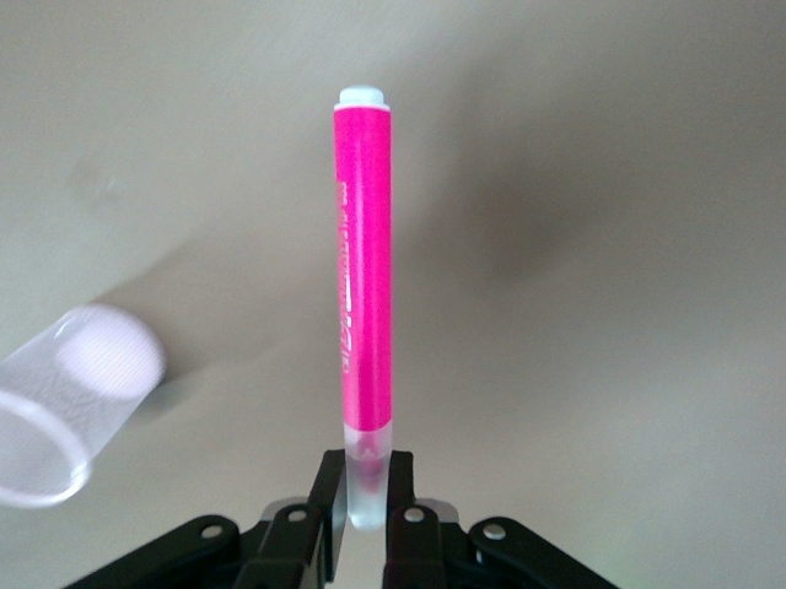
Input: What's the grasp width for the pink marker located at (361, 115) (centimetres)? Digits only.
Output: 1.5
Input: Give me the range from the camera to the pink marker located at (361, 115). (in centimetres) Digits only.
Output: 12.0
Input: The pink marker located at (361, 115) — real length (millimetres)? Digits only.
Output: 133
